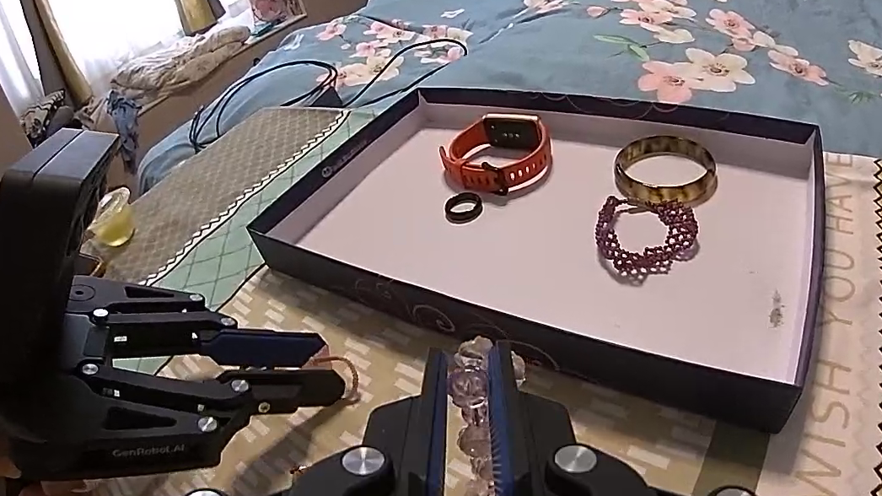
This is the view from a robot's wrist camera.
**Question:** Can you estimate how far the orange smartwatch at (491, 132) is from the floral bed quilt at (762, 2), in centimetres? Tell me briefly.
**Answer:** Straight-line distance, the floral bed quilt at (762, 2) to the orange smartwatch at (491, 132): 71.4 centimetres.

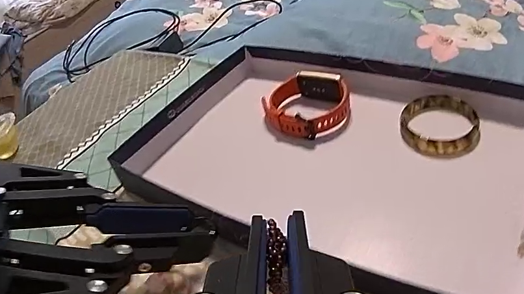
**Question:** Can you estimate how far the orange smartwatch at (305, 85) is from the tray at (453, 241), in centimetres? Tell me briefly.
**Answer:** Straight-line distance, the tray at (453, 241) to the orange smartwatch at (305, 85): 18.7 centimetres.

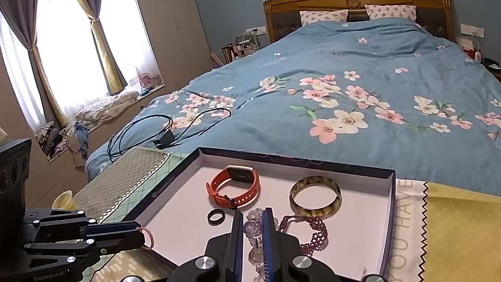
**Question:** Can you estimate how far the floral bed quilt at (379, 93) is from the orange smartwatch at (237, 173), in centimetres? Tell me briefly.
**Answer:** Straight-line distance, the orange smartwatch at (237, 173) to the floral bed quilt at (379, 93): 61.5 centimetres.

